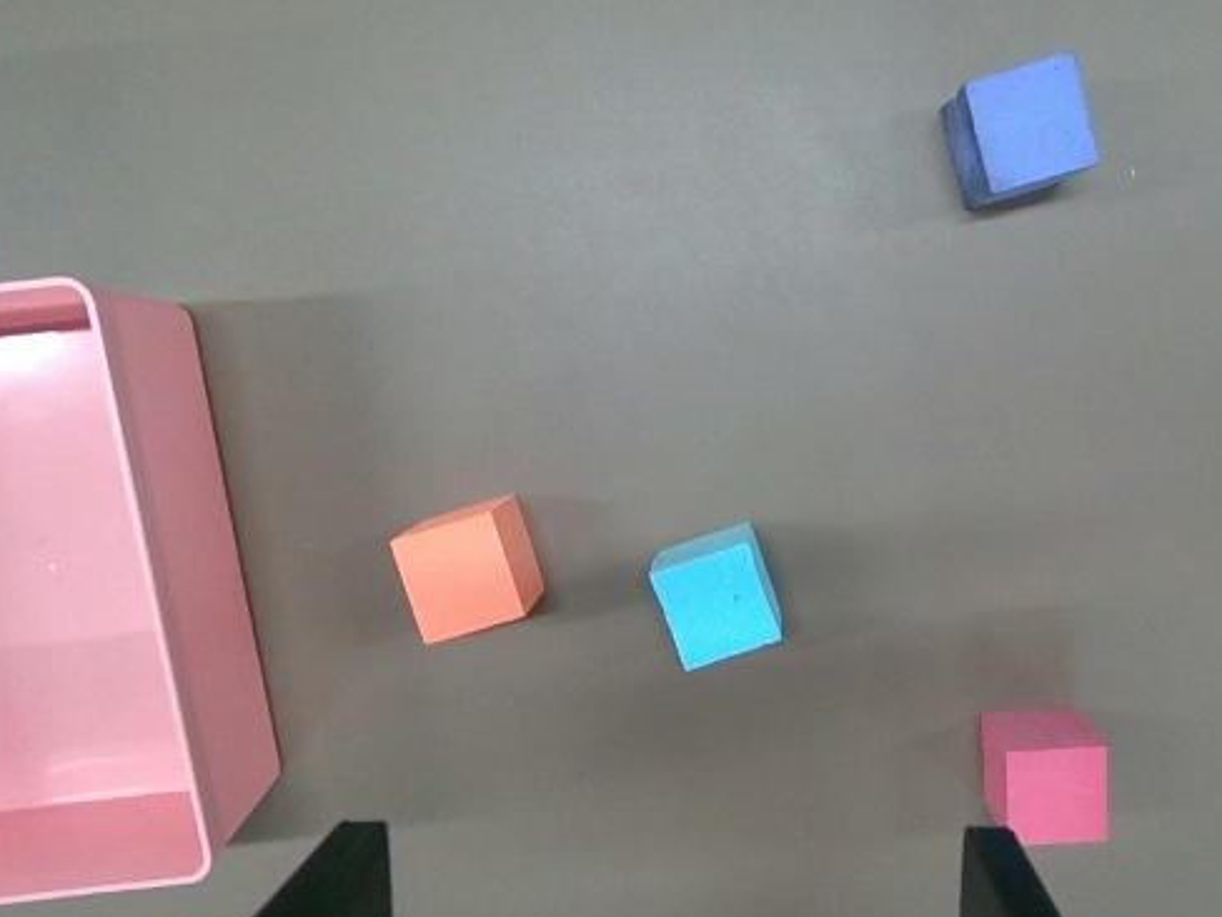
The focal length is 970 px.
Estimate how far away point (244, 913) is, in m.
0.628
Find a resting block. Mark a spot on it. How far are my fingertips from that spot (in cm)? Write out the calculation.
Where the fingertips would meet: at (680, 848), depth: about 16.4 cm
Resting block: at (1020, 134), depth: about 49.6 cm
Forward = object depth - fingertip depth = 49.6 - 16.4 = 33.2 cm
Right of the fingertips: about 15.3 cm
Down from the fingertips: about -24.1 cm
Straight-line distance = sqrt(forward^2 + right^2 + down^2) = sqrt(33.2^2 + 15.3^2 + (-24.1)^2) = 43.8 cm
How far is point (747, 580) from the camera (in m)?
0.525
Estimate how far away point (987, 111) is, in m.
0.495
